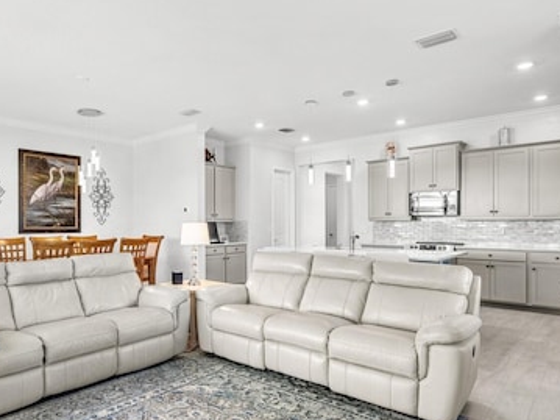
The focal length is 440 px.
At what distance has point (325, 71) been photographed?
4537mm

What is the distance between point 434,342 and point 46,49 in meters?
3.72

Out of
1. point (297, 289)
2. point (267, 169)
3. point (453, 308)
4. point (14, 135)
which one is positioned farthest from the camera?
point (267, 169)

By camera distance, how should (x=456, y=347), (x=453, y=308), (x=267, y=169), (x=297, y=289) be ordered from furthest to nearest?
(x=267, y=169), (x=297, y=289), (x=453, y=308), (x=456, y=347)

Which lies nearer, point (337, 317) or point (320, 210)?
point (337, 317)

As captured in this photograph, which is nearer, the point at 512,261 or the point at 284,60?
the point at 284,60

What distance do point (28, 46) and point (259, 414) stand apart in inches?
134

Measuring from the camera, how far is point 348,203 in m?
8.89

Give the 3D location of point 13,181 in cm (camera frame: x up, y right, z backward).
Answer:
(41, -385, -582)

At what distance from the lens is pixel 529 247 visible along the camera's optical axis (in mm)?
6714

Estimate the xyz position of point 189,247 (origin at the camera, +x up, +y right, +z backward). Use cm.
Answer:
(-60, -147, -683)

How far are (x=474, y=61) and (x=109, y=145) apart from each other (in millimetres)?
5362

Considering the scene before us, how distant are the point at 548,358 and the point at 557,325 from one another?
4.96ft

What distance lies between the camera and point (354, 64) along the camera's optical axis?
4.40m

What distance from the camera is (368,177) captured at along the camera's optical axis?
779cm

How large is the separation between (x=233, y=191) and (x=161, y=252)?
170 cm

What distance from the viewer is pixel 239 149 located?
313 inches

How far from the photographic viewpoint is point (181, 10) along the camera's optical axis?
309 cm

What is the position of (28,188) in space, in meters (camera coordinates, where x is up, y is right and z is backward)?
(0.32, -3.71, -5.97)

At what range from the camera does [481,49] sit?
4.23 metres

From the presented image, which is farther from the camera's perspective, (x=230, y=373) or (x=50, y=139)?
(x=50, y=139)

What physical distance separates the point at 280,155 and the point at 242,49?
15.5ft

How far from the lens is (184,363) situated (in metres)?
3.69
